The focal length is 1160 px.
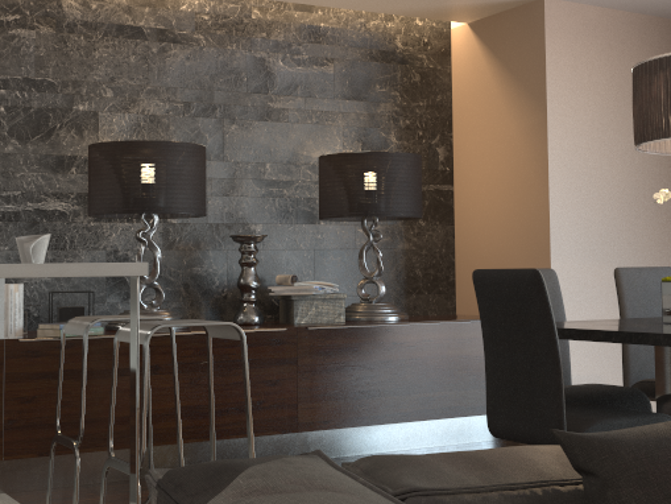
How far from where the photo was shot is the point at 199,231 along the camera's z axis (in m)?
6.50

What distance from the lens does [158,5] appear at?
642 centimetres

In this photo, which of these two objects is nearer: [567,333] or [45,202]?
[567,333]

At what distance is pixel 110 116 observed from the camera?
628 cm

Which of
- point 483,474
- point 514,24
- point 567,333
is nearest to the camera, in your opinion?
point 483,474

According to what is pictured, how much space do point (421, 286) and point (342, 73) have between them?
1396mm

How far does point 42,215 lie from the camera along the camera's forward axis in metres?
6.11

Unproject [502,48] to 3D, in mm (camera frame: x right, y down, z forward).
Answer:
(999, -1214, 6809)

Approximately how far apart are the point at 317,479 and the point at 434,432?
499cm

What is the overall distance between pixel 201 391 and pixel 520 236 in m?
2.10

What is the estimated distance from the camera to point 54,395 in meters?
5.42

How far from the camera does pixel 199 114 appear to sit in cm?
652

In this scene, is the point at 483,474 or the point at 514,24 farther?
the point at 514,24

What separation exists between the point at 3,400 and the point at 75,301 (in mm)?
961

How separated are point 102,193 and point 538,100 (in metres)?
2.47

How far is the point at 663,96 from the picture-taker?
159 inches

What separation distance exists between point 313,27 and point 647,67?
309 centimetres

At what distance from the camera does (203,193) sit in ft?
19.6

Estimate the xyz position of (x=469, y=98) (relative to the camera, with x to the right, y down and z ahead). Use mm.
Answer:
(836, -954, 7122)

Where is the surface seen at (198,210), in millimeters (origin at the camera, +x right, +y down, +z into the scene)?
(-687, -213, 5913)

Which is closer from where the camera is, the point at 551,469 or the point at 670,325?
the point at 551,469

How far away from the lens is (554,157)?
21.2ft

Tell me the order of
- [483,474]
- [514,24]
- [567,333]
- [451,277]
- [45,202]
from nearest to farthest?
[483,474] < [567,333] < [45,202] < [514,24] < [451,277]
